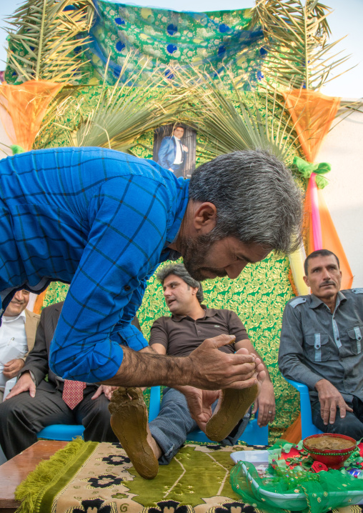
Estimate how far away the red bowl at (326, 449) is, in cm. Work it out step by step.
Endpoints: (303, 445), (356, 445)
Real span ≈ 22.1 cm
Span in the image = 356 - 303 = 53 px
Focal length ≈ 410 px
Depth = focal length * real span / span in the image = 410 * 22.1 / 53 = 171.0 cm
